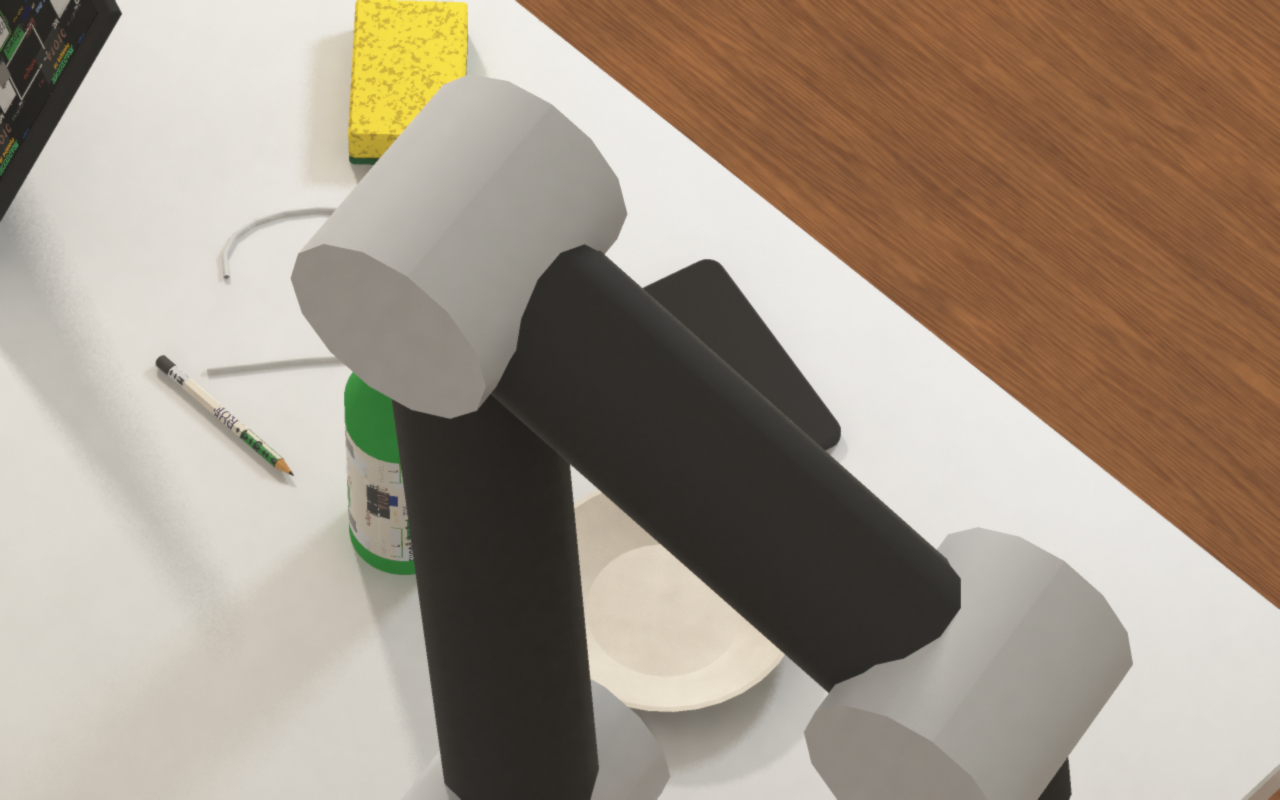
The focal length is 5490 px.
> What's the range from the camera to the pencil located at (222, 413)? Round it.
315 cm
> Depth reading at the sponge located at (400, 67)? Round it.
326 cm
> Between the spot at (967, 23) and the spot at (655, 616), which is at greater depth?
the spot at (967, 23)
